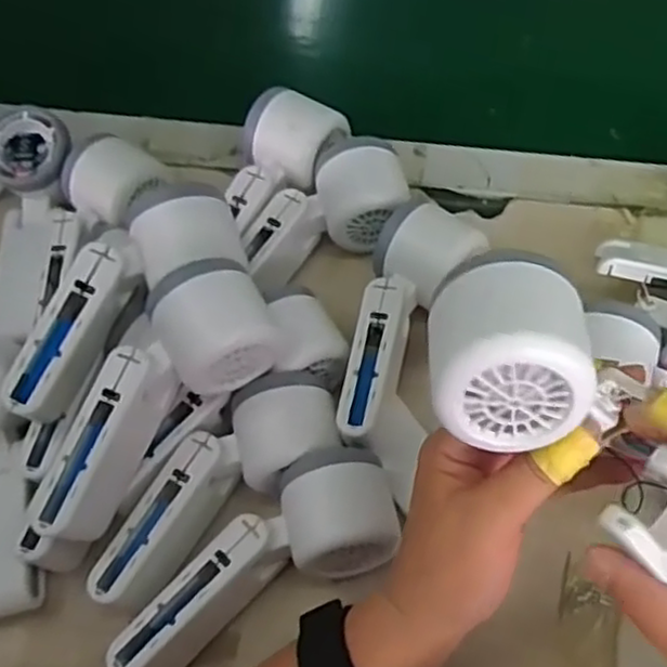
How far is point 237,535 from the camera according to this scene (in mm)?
391

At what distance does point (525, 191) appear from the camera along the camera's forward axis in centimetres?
52.1

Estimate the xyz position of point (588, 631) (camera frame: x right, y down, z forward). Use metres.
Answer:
(0.136, 0.158, 0.374)

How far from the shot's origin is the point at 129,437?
40.3 cm

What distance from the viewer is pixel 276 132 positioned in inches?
19.91

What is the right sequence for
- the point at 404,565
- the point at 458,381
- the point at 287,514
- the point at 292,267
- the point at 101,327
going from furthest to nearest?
the point at 292,267 → the point at 101,327 → the point at 287,514 → the point at 404,565 → the point at 458,381

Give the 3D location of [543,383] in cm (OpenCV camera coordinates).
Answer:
(7.2, 1.7, 25.1)

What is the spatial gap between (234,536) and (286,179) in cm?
24.0

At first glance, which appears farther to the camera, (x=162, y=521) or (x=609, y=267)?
(x=609, y=267)

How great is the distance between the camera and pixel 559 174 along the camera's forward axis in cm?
52.4

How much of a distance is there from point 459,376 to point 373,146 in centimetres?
26.5

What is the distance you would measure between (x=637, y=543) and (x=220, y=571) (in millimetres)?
215

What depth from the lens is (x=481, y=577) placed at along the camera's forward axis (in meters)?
0.288

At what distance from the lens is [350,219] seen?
487 mm

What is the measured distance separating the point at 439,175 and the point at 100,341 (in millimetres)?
256

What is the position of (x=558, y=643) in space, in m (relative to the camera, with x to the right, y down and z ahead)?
(0.120, 0.166, 0.378)

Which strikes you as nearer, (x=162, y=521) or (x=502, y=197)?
(x=162, y=521)

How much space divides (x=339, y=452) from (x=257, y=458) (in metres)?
0.045

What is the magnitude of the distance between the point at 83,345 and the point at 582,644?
312 mm

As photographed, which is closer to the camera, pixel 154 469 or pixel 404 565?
pixel 404 565

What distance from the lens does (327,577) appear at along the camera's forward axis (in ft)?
1.327

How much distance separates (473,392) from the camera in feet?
0.845

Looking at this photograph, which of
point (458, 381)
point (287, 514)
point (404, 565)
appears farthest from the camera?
point (287, 514)
